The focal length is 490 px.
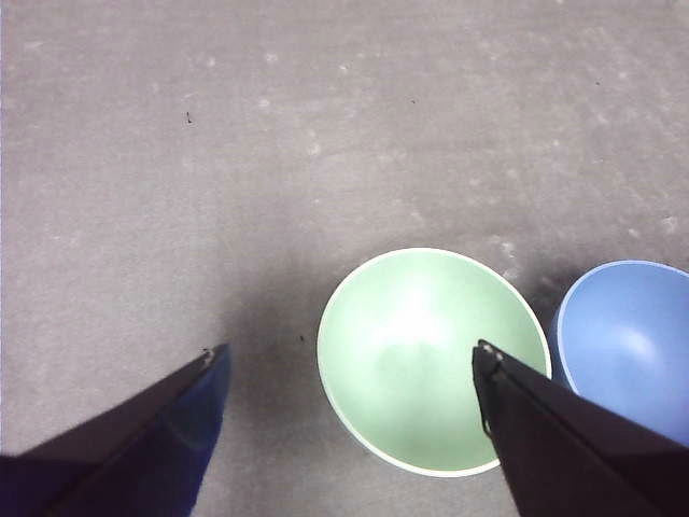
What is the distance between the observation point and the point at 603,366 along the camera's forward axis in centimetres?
39.1

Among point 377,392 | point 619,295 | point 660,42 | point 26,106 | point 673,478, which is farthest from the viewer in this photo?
point 660,42

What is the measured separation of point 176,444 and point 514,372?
0.073m

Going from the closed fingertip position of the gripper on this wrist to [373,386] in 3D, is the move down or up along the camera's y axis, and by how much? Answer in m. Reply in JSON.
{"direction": "down", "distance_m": 0.067}

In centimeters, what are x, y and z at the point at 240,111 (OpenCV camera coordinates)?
(-11.8, -15.6, 51.7)

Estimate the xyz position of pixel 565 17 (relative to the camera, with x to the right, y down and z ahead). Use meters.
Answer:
(0.284, -0.322, 0.655)

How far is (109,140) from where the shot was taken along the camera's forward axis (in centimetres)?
48.2

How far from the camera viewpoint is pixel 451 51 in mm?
599

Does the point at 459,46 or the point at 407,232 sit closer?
the point at 407,232

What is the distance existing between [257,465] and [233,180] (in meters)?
0.258

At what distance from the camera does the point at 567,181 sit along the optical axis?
0.501m

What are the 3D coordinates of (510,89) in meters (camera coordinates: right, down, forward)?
(0.183, -0.197, 0.569)

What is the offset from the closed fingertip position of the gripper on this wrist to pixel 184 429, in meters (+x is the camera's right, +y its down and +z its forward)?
(-0.035, 0.008, -0.031)

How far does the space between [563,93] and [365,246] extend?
1.065 feet

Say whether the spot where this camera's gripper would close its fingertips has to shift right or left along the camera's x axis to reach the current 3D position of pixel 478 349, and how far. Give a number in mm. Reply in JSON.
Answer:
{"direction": "right", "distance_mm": 33}

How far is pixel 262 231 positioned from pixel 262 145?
10.5 centimetres

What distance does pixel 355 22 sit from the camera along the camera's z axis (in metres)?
0.615

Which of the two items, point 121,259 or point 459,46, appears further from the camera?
point 459,46

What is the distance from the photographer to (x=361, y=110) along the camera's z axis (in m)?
0.532

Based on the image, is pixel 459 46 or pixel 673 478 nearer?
pixel 673 478

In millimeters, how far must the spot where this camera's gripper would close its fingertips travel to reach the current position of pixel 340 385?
197

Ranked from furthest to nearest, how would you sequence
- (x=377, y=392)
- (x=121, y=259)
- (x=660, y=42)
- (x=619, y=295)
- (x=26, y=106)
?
(x=660, y=42), (x=26, y=106), (x=121, y=259), (x=619, y=295), (x=377, y=392)

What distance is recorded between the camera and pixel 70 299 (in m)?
0.392

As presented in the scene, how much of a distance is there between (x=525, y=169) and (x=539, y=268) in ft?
0.391

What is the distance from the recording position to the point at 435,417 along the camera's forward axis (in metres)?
0.345

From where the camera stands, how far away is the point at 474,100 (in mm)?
555

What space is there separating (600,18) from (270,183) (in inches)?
20.46
